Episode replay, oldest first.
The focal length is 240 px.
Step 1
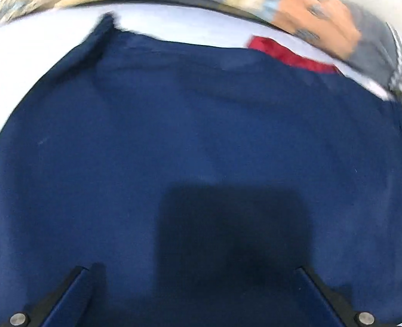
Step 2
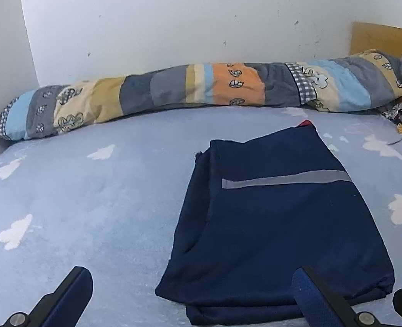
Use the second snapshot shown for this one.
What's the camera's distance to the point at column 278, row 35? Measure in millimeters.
1126

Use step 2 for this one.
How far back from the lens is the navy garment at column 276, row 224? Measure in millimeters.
260

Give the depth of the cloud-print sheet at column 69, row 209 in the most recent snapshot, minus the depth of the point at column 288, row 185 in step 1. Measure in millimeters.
222

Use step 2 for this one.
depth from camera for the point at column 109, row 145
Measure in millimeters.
590

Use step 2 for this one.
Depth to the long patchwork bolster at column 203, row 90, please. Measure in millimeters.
733

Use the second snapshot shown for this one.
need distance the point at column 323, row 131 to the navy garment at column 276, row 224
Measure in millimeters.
427

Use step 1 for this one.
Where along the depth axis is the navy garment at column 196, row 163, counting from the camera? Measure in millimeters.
142

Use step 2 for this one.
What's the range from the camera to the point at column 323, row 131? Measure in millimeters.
573

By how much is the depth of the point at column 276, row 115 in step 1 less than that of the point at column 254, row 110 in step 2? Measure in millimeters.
553

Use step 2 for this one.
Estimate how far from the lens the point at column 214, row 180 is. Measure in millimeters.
331

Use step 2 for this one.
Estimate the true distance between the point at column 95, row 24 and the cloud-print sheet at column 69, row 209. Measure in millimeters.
1073

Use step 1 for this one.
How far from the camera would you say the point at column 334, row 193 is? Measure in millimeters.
153

